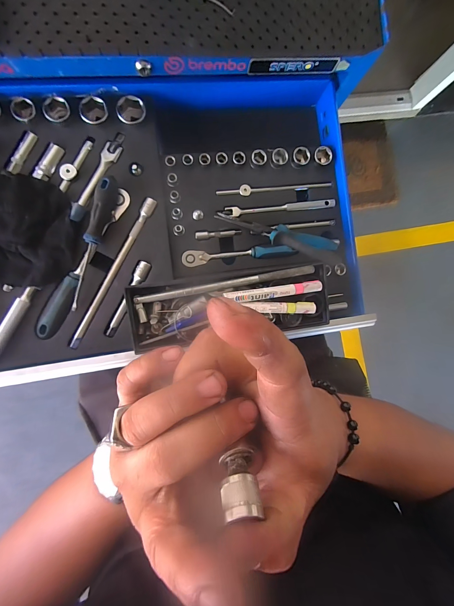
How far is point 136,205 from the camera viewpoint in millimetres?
406

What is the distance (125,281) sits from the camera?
404mm

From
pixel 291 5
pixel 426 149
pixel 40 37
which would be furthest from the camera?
pixel 426 149

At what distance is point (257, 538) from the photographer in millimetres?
106

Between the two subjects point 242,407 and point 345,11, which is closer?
point 242,407

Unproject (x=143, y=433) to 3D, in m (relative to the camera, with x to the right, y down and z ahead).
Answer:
(-0.039, 0.061, 0.125)

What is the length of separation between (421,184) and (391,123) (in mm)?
617

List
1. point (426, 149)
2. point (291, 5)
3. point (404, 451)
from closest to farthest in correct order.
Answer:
point (404, 451) < point (291, 5) < point (426, 149)

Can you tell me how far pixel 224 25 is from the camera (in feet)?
1.117

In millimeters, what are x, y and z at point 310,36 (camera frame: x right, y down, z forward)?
(112, -357, 359)

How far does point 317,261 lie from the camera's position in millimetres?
391

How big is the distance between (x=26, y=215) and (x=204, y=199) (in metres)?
0.250

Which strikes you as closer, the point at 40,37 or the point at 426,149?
the point at 40,37

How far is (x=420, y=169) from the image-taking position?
1.786m

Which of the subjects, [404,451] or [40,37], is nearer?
[404,451]

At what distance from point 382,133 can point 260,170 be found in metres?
1.392

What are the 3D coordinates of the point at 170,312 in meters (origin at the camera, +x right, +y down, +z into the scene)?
(-0.079, 0.013, 0.379)

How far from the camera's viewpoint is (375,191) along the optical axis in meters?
1.383

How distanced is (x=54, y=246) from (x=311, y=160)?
1.351ft

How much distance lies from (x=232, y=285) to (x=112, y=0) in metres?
0.371

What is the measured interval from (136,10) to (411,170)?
2.097m

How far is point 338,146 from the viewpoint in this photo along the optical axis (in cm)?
43.2

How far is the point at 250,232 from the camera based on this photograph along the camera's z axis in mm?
429
